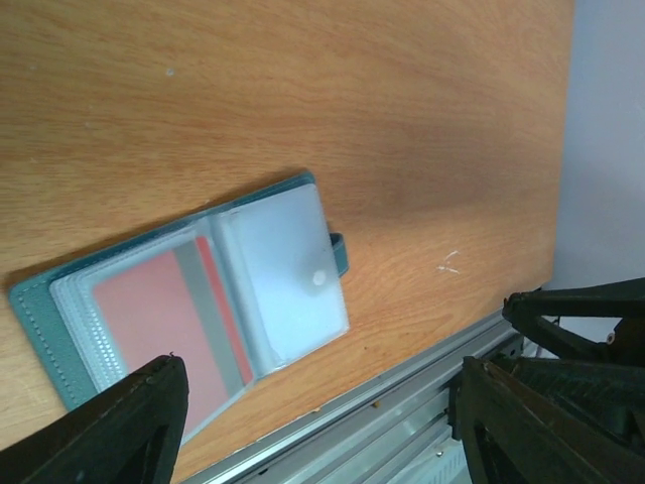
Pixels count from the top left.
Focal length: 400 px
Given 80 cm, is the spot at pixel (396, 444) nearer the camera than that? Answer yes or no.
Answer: Yes.
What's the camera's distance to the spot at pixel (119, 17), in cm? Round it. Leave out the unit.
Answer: 16
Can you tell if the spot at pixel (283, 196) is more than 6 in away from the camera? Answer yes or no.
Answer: Yes.
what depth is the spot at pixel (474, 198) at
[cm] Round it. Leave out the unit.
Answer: 41
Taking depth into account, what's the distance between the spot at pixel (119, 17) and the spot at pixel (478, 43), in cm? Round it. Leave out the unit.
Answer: 34
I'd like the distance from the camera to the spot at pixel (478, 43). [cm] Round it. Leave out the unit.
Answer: 39
